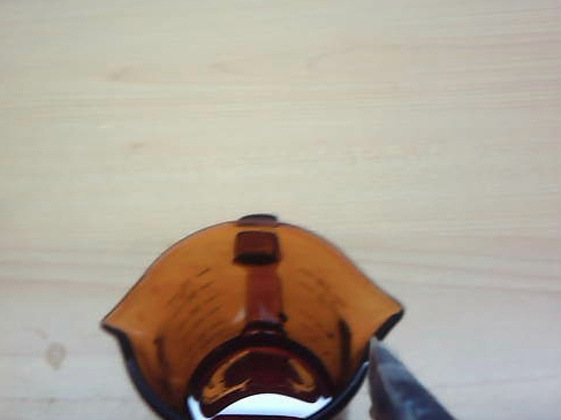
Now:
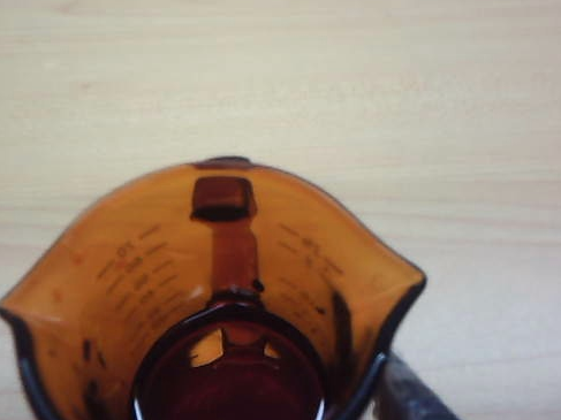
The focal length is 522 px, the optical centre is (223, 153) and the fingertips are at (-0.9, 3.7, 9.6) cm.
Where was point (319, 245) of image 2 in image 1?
[329, 284]
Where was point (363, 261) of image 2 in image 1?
[360, 297]
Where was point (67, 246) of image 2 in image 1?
[149, 281]
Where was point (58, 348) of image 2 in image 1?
[144, 353]
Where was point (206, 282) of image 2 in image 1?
[242, 313]
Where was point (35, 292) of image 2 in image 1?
[127, 313]
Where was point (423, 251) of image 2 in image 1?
[417, 294]
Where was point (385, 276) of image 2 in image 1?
[375, 308]
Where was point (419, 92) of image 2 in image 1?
[420, 157]
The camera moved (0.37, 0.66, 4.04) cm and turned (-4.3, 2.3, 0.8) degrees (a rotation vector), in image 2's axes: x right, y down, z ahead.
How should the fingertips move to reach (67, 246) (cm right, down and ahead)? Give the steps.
Same point in image 1: (149, 281)
Lens distortion: small
Corrected for the turn = (149, 281) rotated by (4.3, -2.3, -0.8) degrees = (130, 242)
Shift in x = 130 - 67 = 63 px
Pixels from centre = 130 - 223 = -93 px
Depth = (focal length · move right - pixels from centre · move ahead) / shift = (522 · 0.37 - (-93) · 4.04) / 63 = (193.14 - (-375.72)) / 63 = 568.86 / 63 = 9.0 cm
Right of the camera = (x - centre x) · depth / focal length = (67 - 223) · 9.0 / 522 = -2.7 cm
Down from the camera = (y - centre y) · depth / focal length = (246 - 153) · 9.0 / 522 = 1.6 cm
Offset = (right, down, depth) - fingertips = (-2.7, 1.6, 9.0) - (-0.9, 3.7, 9.6) = (-1.8, -2.1, -0.6) cm
Between the fingers? no
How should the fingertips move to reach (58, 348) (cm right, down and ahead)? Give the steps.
Same point in image 1: (144, 353)
Lens distortion: small
Corrected for the turn = (144, 353) rotated by (4.3, -2.3, -0.8) degrees = (127, 312)
Shift in x = 127 - 58 = 69 px
Pixels from centre = 127 - 223 = -96 px
Depth = (focal length · move right - pixels from centre · move ahead) / shift = (522 · 0.37 - (-96) · 4.04) / 69 = (193.14 - (-387.84)) / 69 = 580.98 / 69 = 8.4 cm
Right of the camera = (x - centre x) · depth / focal length = (58 - 223) · 8.4 / 522 = -2.7 cm
Down from the camera = (y - centre y) · depth / focal length = (348 - 153) · 8.4 / 522 = 3.1 cm
Offset = (right, down, depth) - fingertips = (-2.7, 3.1, 8.4) - (-0.9, 3.7, 9.6) = (-1.8, -0.6, -1.2) cm
Between the fingers? maybe
